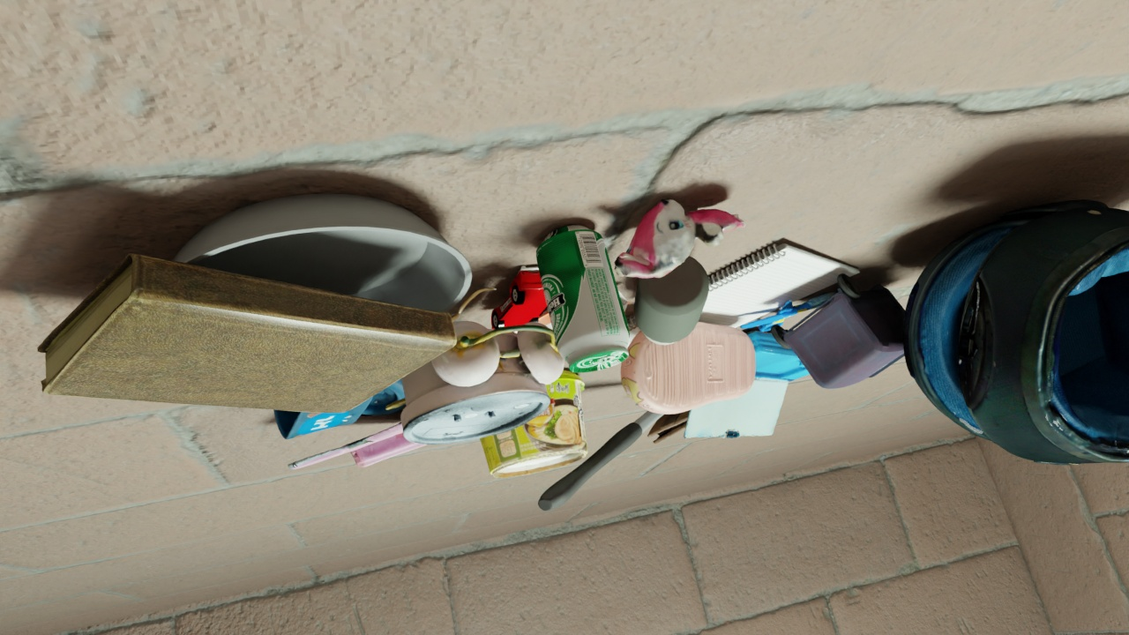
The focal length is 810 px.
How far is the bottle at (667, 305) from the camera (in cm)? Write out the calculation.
Edge pixels: (686, 259), (686, 337)
Real size ≈ 6.8 cm
Size in pixels = 337 − 259 = 78 px
Depth = focal length × real size / size in pixels = 810 × 6.8 / 78 = 70.6 cm
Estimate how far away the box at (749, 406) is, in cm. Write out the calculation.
Edge pixels: (770, 331), (691, 438)
Real size ≈ 17.8 cm
Size in pixels = √((770 − 691)² + (438 − 331)²) = 133 px
Depth = focal length × real size / size in pixels = 810 × 17.8 / 133 = 108.4 cm
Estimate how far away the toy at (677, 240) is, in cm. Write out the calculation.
Edge pixels: (624, 276), (724, 210)
Real size ≈ 8.7 cm
Size in pixels = √((724 − 624)² + (276 − 210)²) = 120 px
Depth = focal length × real size / size in pixels = 810 × 8.7 / 120 = 58.7 cm
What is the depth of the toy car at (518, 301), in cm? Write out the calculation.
Edge pixels: (535, 265), (495, 328)
Real size ≈ 6.3 cm
Size in pixels = √((535 − 495)² + (328 − 265)²) = 75 px
Depth = focal length × real size / size in pixels = 810 × 6.3 / 75 = 68.0 cm
